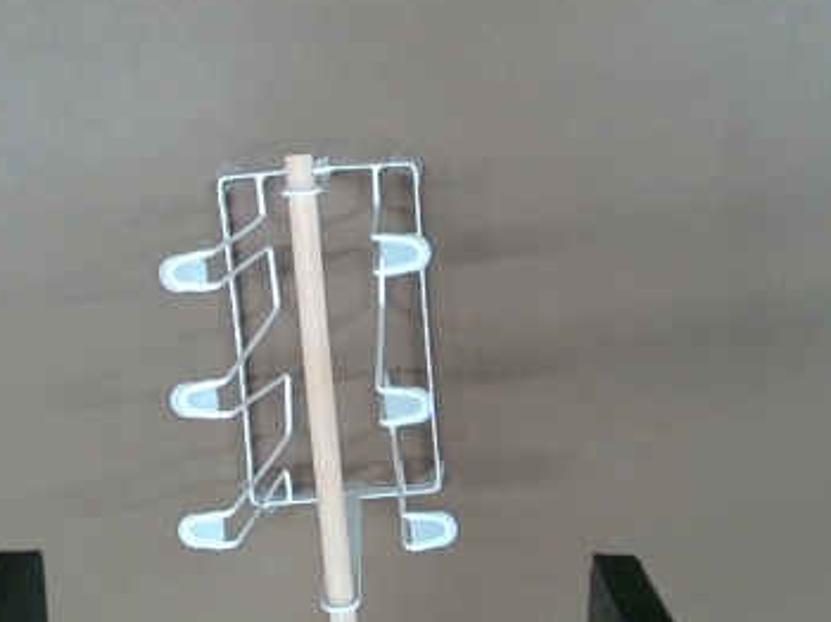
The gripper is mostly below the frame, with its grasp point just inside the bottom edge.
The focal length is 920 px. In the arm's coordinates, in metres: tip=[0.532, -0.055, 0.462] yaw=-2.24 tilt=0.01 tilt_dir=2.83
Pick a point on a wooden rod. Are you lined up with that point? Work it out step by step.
Wooden rod: pixel (297, 167)
Spot straight below the gripper: (358, 287)
Error right in the image ≈ -0.025 m
Error up in the image ≈ 0.081 m
Image right, in the arm's axes = (cos(yaw), sin(yaw)) = (cos(-2.24), sin(-2.24)) = (-0.620, -0.784)
Image up, in the arm's axes = (-sin(yaw), cos(yaw)) = (0.784, -0.620)
Move = error right · image right + error up · image up = -0.025 · (-0.620, -0.784) + 0.081 · (0.784, -0.620) = (0.079, -0.031) m
Target = tip + move = (0.532, -0.055) + (0.079, -0.031) = (0.611, -0.086) m
Length of the move = √(0.079² + (-0.031)²) = 0.085 m
Lined up (within 0.02 m)? 0.085 ≥ 0.02, so no
